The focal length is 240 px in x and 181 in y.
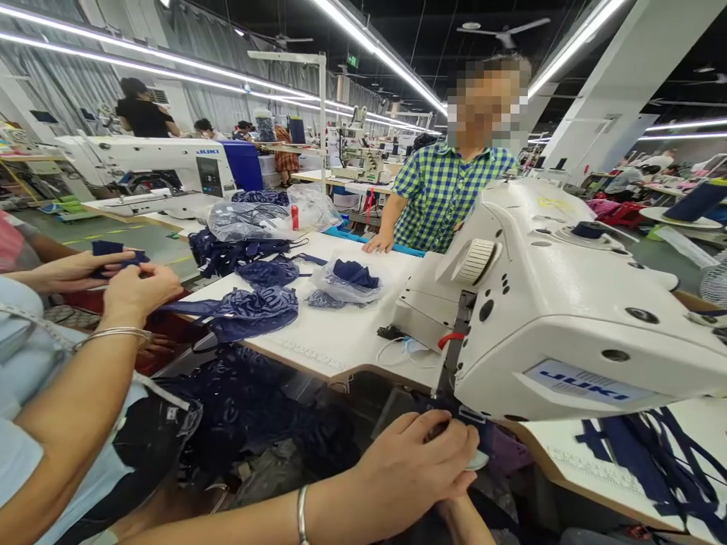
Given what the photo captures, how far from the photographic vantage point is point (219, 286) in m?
0.604

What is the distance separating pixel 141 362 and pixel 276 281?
52.1 centimetres

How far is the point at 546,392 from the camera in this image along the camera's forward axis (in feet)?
0.504

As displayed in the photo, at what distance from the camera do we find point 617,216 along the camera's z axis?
4993 millimetres

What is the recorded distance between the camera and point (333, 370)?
17.33 inches

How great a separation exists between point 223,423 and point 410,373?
0.486m

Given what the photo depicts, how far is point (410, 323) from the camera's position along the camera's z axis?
1.567 ft

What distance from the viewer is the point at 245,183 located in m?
1.109

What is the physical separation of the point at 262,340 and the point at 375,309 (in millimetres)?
259

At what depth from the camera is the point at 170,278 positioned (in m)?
0.351

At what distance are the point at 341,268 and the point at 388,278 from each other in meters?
0.132

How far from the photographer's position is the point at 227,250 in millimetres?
740

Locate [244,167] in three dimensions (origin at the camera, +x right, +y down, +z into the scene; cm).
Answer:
(-54.6, -63.5, 107.3)

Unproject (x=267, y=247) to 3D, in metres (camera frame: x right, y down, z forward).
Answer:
(-0.302, -0.105, 0.740)

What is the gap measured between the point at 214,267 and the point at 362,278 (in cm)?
50.6

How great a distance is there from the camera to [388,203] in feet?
3.119

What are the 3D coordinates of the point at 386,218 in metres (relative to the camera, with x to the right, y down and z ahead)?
(0.089, -0.276, 0.921)

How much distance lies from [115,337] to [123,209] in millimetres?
876
